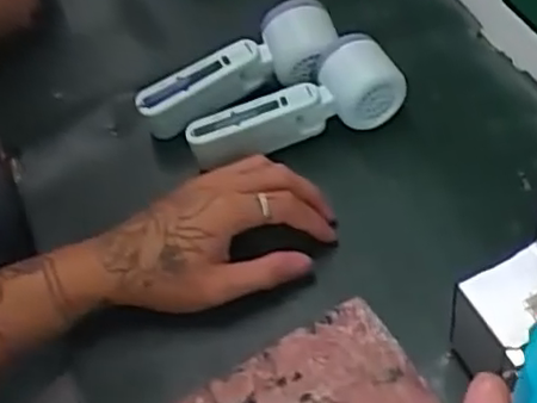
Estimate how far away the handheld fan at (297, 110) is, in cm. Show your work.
Endpoints: (202, 169), (392, 61)
True size ≈ 16.7 cm
Size in pixels = √((392 − 202)² + (169 − 61)²) = 219 px
Focal length ≈ 770 px
Distance from the camera = focal length × true size ÷ size in pixels = 770 × 16.7 ÷ 219 = 58.7 cm
